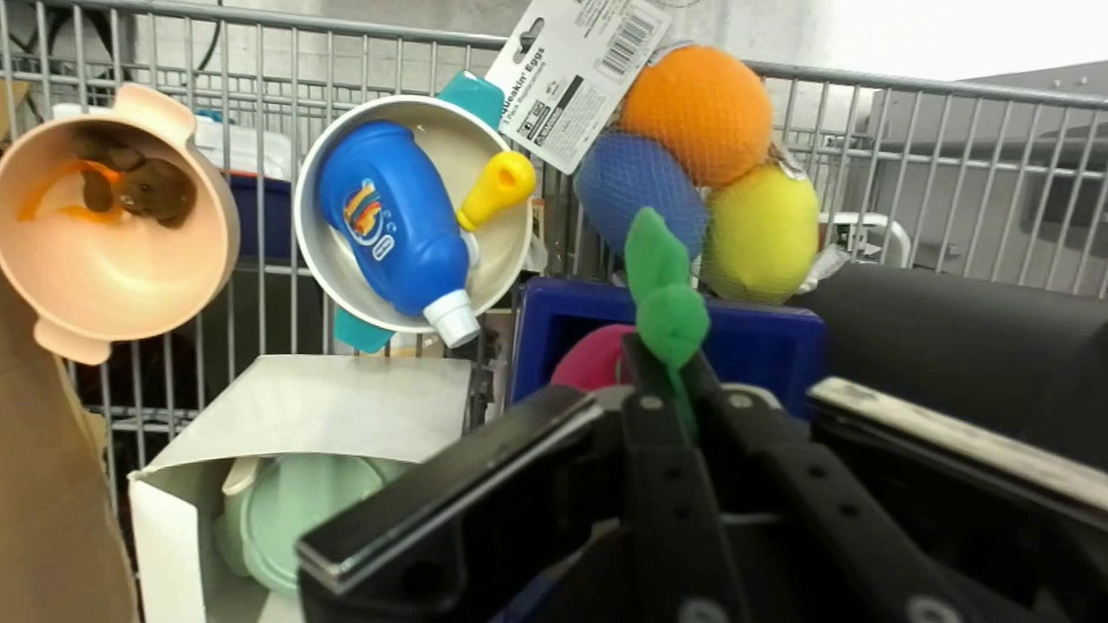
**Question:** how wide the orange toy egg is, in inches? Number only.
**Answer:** 3.2

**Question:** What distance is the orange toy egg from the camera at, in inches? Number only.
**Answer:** 13.2

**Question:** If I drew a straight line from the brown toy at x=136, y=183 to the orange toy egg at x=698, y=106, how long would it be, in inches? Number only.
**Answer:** 11.9

